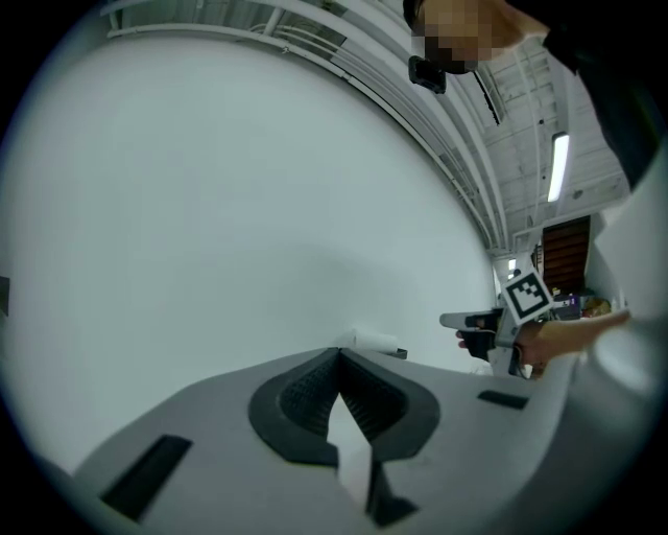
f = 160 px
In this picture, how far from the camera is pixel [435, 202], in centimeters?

94.9

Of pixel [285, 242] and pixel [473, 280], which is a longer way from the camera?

pixel [473, 280]

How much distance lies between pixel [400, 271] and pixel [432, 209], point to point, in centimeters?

63.8

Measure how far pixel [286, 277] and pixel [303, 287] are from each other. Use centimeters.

4.3

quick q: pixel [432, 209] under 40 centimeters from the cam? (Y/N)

N

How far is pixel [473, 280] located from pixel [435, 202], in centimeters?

93.9

